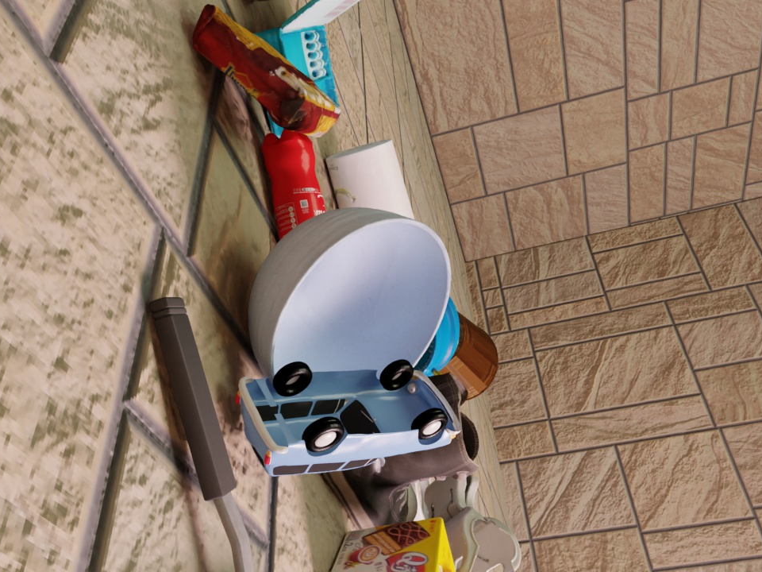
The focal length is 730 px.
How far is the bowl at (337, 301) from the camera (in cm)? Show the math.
Edge pixels: (249, 294), (450, 294)
True span across the line of sight ≈ 13.6 cm
Span in pixels = 450 − 249 = 201 px
Depth = focal length × true span ÷ span in pixels = 730 × 13.6 ÷ 201 = 49.4 cm
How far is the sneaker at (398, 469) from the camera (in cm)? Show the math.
Edge pixels: (339, 498), (460, 384)
True span across the line of sight ≈ 14.4 cm
Span in pixels = √((460 − 339)² + (498 − 384)²) = 166 px
Depth = focal length × true span ÷ span in pixels = 730 × 14.4 ÷ 166 = 63.3 cm
